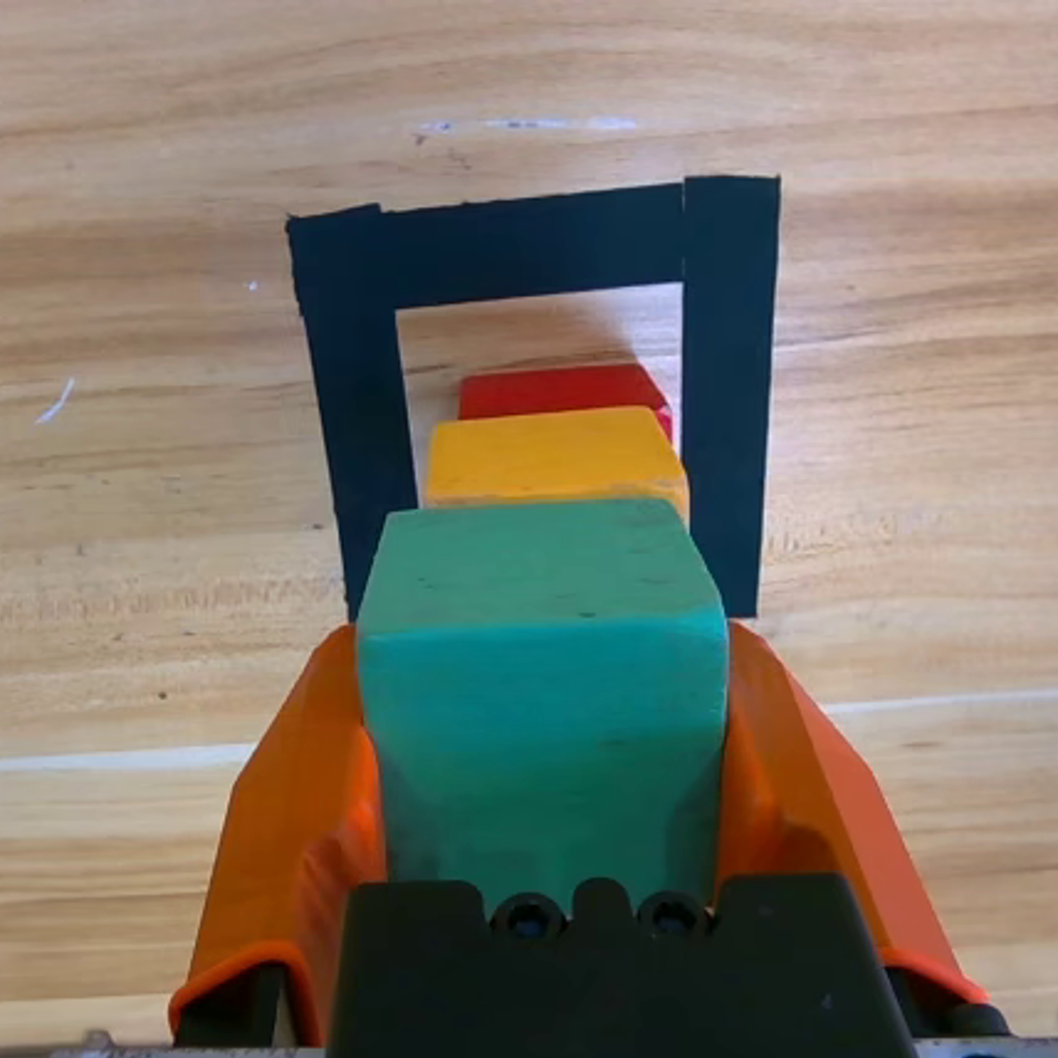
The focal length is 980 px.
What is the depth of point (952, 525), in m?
0.23
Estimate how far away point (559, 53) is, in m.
0.19
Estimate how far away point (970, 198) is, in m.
0.20
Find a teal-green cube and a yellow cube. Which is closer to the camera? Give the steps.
Teal-green cube: pixel (540, 641), depth ≈ 10.4 cm
Yellow cube: pixel (639, 451), depth ≈ 15.6 cm
Compare the depths: 10.4 < 15.6
Answer: teal-green cube
